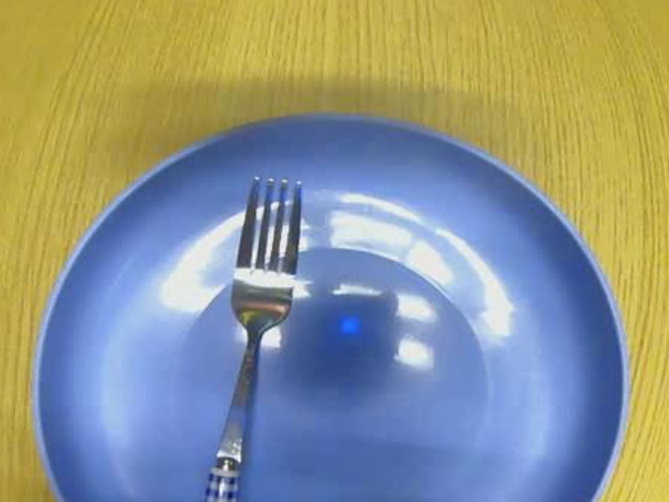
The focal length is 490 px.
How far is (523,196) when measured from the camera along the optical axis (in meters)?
0.16

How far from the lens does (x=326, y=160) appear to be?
0.571 feet

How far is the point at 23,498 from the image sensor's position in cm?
16.5

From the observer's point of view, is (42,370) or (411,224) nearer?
(42,370)

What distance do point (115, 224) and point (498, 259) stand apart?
0.441 feet

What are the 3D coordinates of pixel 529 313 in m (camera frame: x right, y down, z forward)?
(0.073, 0.023, 0.173)

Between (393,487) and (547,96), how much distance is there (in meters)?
0.20

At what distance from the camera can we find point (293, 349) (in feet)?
0.56

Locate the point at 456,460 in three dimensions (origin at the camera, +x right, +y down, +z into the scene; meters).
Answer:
(0.049, 0.087, 0.166)

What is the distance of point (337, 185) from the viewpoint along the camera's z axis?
17.8 centimetres

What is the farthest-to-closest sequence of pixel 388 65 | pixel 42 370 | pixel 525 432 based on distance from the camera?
1. pixel 388 65
2. pixel 525 432
3. pixel 42 370

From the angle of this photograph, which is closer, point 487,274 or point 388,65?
point 487,274

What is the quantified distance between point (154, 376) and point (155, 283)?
0.04 metres

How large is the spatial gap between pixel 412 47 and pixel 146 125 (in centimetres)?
12.3

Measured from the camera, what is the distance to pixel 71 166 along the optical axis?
0.632 ft

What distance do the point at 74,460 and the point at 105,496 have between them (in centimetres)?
2.0

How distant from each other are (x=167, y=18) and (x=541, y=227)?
196 mm

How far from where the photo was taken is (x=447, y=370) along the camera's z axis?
173mm

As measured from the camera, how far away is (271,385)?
16.8 cm

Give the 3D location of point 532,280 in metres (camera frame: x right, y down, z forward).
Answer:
(0.073, 0.009, 0.172)

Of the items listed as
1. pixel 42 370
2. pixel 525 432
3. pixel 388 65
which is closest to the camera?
pixel 42 370

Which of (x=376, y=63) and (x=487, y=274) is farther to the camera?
(x=376, y=63)

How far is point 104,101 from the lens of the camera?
0.20 m
